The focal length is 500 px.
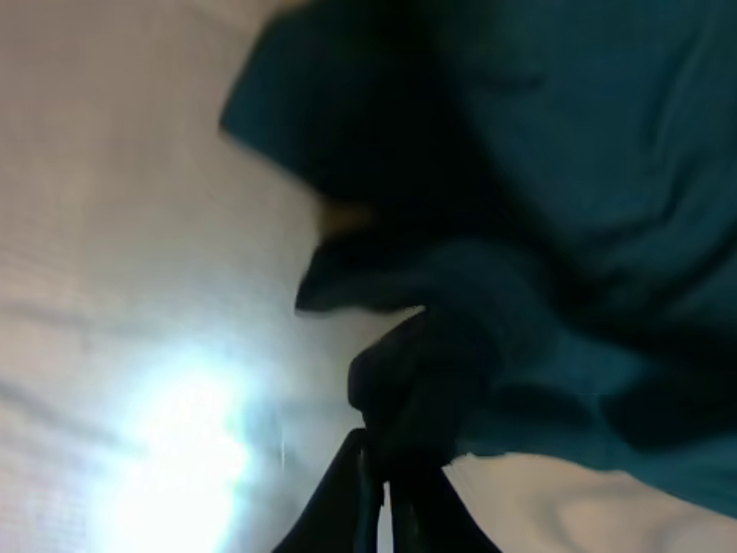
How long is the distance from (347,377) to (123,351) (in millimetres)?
130

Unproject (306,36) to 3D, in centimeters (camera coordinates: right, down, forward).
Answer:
(-3.6, -14.1, 29.3)

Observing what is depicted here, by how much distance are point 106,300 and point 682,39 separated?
1.313 ft

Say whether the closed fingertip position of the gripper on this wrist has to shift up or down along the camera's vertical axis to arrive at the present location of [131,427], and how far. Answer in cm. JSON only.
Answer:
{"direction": "down", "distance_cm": 5.4}

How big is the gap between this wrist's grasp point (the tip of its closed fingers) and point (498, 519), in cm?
28.6

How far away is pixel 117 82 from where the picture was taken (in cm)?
27.9

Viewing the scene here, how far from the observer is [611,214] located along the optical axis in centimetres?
33.1

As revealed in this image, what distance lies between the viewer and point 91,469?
0.288m

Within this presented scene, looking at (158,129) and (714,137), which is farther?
(714,137)

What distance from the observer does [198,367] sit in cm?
29.5

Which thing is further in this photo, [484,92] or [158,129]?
[484,92]

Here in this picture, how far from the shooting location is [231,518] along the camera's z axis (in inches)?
11.94

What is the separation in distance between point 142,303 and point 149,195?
2.41 inches

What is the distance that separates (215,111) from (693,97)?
1.032 feet

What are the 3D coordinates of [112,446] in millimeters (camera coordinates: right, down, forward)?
(-147, 98, 289)

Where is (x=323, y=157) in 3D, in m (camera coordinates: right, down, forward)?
(-0.027, -0.071, 0.298)

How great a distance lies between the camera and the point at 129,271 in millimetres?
286

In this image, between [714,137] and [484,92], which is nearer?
[484,92]

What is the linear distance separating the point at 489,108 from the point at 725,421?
0.909 ft

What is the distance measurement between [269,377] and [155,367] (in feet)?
0.213

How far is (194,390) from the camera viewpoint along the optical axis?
0.296 metres

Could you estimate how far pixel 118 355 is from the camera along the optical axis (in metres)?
0.287

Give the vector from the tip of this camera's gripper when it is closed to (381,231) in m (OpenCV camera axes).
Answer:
(0.006, -0.061, 0.210)

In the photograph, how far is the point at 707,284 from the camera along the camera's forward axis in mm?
348

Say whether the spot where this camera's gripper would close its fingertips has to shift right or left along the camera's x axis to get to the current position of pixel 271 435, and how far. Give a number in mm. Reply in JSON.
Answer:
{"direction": "left", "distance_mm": 61}

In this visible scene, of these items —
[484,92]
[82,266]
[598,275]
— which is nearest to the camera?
[82,266]

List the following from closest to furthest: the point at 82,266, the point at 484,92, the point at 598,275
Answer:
1. the point at 82,266
2. the point at 484,92
3. the point at 598,275
